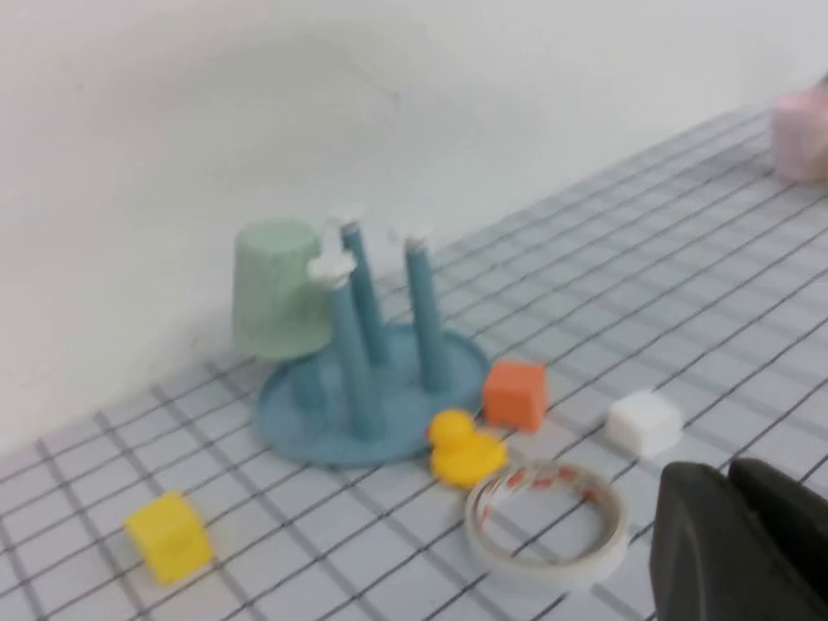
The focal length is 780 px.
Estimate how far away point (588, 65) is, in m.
0.959
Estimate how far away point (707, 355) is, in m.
0.636
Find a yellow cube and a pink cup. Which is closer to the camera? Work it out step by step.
Yellow cube: pixel (164, 529), depth ≈ 47.5 cm
Pink cup: pixel (800, 113), depth ≈ 89.2 cm
Depths: 47.5 < 89.2
Answer: yellow cube
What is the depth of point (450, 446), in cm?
52.1
